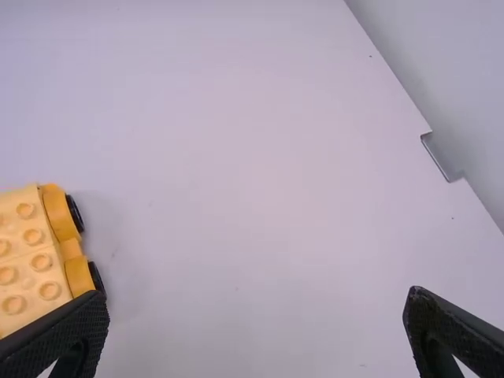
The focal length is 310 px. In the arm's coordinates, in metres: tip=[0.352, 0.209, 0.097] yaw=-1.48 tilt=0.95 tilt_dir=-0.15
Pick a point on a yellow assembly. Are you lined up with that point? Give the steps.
Yellow assembly: pixel (31, 255)
Spot straight below the gripper: (194, 327)
Gap right in the image: about -0.095 m
Gap up in the image: about 0.033 m
Image right, in the arm's axes = (cos(yaw), sin(yaw)) = (cos(-1.48), sin(-1.48)) = (0.091, -0.996)
Image up, in the arm's axes = (-sin(yaw), cos(yaw)) = (0.996, 0.091)
Move = gap right * image right + gap up * image up = -0.095 * (0.091, -0.996) + 0.033 * (0.996, 0.091) = (0.024, 0.098) m
New position = tip + move = (0.352, 0.209) + (0.024, 0.098) = (0.376, 0.307) m
Distance to move = sqrt(0.024^2 + 0.098^2) = 0.101 m
Lined up (within 0.02 m)? 0.101 >= 0.02, so no
